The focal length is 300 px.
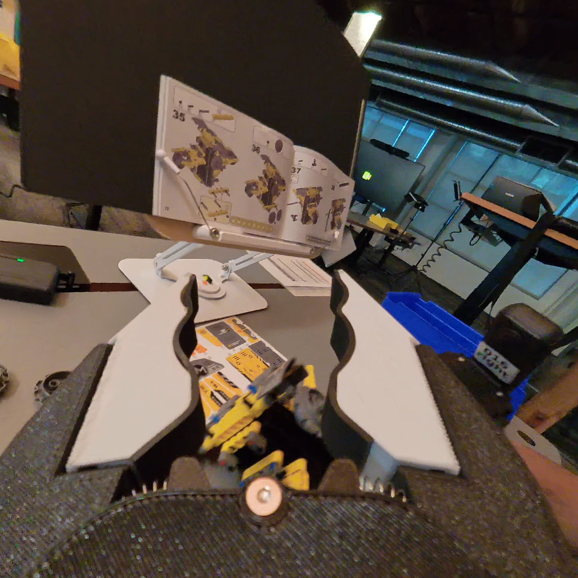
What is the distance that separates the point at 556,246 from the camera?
60.00 inches

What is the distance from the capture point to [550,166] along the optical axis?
5386 millimetres

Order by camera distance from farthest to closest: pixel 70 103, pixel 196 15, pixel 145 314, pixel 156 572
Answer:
pixel 196 15 > pixel 70 103 > pixel 145 314 > pixel 156 572

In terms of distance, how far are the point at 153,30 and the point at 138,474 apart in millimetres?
347

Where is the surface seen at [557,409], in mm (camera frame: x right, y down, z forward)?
(2007, 919, 2371)

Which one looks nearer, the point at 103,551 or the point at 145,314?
the point at 103,551

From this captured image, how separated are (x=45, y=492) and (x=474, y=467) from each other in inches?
3.26

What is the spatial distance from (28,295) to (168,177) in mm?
193

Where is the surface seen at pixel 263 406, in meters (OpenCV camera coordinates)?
(-0.019, 0.084, 0.206)

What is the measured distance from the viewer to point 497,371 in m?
0.303

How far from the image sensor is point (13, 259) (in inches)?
12.47

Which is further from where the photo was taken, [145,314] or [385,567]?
[145,314]

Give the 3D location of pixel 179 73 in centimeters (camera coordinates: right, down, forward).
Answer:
(-10.5, -20.2, 29.0)

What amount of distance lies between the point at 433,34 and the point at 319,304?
5.473 m

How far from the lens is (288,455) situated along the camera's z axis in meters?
0.216

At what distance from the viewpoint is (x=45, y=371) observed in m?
0.248

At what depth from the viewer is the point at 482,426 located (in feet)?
0.229

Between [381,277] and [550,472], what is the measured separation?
443.8 cm

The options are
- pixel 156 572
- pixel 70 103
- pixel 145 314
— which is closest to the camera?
pixel 156 572

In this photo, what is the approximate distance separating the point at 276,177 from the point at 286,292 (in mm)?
312

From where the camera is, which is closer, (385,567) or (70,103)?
(385,567)

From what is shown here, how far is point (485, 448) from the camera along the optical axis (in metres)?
0.065

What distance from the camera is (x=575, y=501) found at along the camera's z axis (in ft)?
1.177
